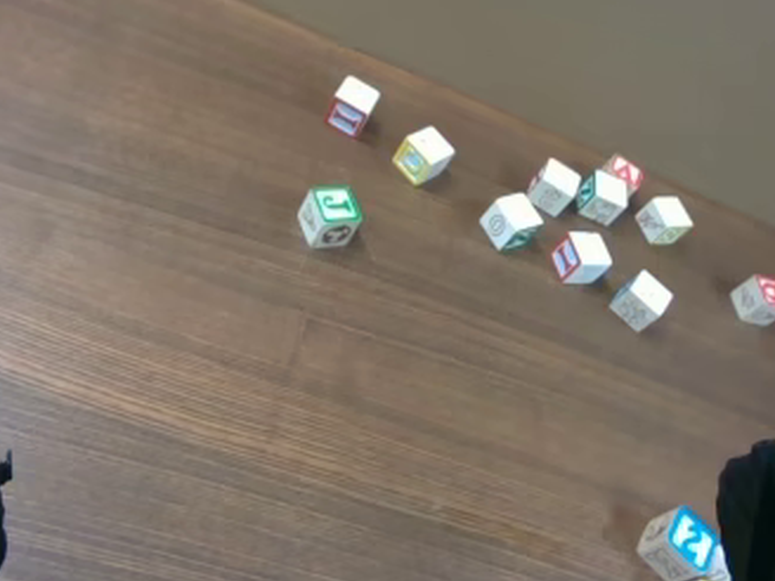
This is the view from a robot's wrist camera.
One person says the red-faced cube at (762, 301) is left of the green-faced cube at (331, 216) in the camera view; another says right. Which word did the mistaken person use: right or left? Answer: left
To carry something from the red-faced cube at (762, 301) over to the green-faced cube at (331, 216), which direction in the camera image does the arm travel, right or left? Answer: left
